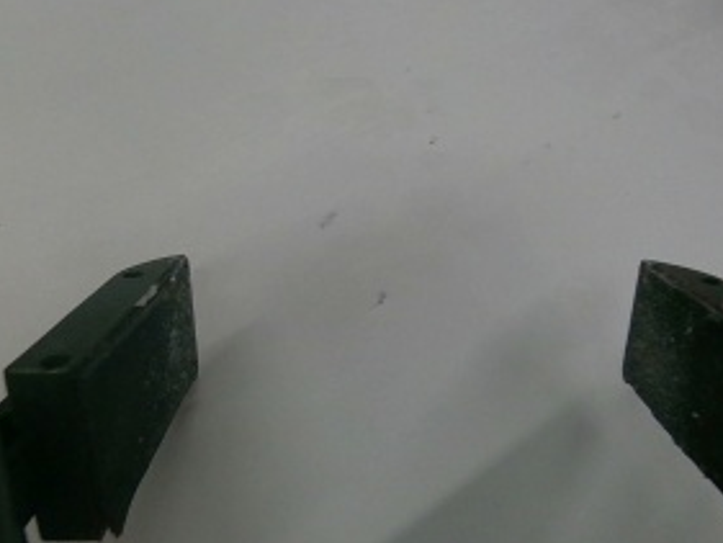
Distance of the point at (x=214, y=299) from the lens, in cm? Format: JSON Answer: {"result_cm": 11.3}
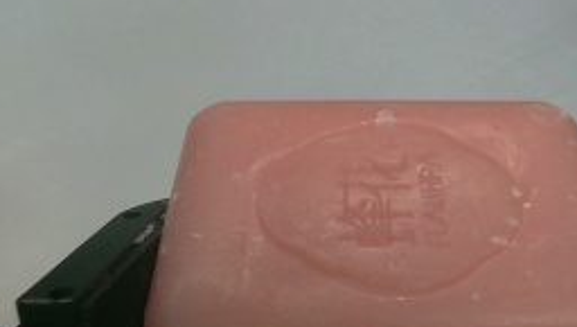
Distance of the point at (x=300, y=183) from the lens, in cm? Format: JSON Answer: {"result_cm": 7.4}
